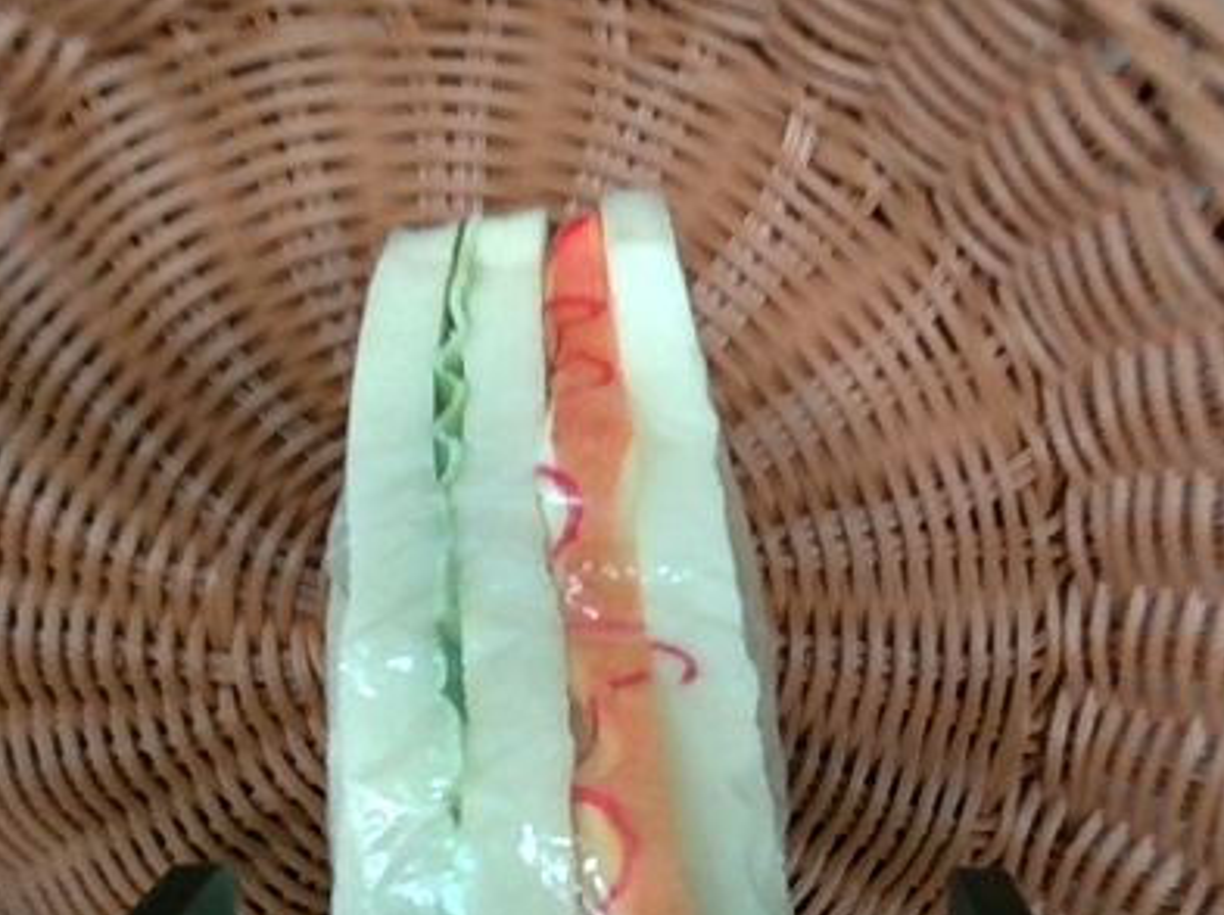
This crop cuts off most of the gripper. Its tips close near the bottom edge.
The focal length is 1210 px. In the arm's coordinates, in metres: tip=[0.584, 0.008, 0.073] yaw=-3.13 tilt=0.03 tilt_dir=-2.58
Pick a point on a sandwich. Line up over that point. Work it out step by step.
Sandwich: pixel (559, 767)
Where the gripper would land: (600, 888)
Error right in the image ≈ -0.003 m
Error up in the image ≈ 0.028 m
Image right, in the arm's axes = (cos(yaw), sin(yaw)) = (cos(-3.13), sin(-3.13)) = (-1.000, -0.012)
Image up, in the arm's axes = (-sin(yaw), cos(yaw)) = (0.012, -1.000)
Move = error right × image right + error up × image up = -0.003 × (-1.000, -0.012) + 0.028 × (0.012, -1.000) = (0.003, -0.028) m
Goal = tip + move = (0.584, 0.008) + (0.003, -0.028) = (0.587, -0.020) m
Length of the move = √(0.003² + (-0.028)²) = 0.028 m
Lined up before moving (within 0.02 m)? 0.028 ≥ 0.02, so no
